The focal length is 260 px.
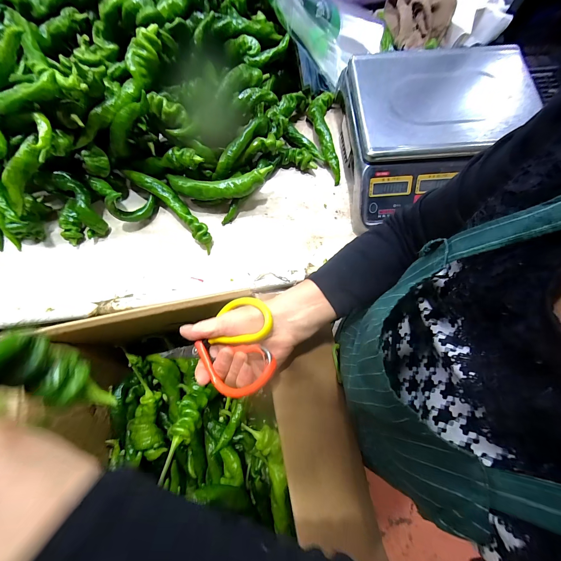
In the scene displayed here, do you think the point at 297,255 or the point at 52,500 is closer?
the point at 52,500

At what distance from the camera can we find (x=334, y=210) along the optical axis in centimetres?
53.0

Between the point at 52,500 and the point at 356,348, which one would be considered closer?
the point at 52,500

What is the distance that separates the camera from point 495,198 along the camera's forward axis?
19.0 cm

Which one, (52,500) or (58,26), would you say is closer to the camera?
(52,500)

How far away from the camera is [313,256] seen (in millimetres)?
503

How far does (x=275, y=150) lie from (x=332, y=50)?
34.7 cm

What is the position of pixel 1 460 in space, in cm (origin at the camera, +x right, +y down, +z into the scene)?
(-13.1, 8.5, 12.1)

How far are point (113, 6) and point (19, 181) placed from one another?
1.015ft

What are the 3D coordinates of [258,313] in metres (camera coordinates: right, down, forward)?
(-0.024, 0.035, 0.273)

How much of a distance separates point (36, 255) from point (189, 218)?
0.308m

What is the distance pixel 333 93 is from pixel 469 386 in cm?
63.2

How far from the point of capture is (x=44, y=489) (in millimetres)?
122

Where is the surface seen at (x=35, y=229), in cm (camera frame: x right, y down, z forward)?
(-45.8, -9.6, 47.9)

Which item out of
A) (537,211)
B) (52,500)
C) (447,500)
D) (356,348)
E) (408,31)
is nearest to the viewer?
(52,500)

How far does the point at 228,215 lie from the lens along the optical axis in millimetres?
510

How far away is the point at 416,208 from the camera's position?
31.7 centimetres

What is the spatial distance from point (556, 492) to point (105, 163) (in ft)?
2.066

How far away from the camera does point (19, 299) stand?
0.466m

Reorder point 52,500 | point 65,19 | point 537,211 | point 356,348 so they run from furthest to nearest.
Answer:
point 65,19, point 356,348, point 537,211, point 52,500

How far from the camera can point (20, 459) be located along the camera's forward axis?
4.92 inches

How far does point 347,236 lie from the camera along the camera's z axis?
0.515 metres

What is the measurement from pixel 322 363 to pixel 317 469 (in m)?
0.127
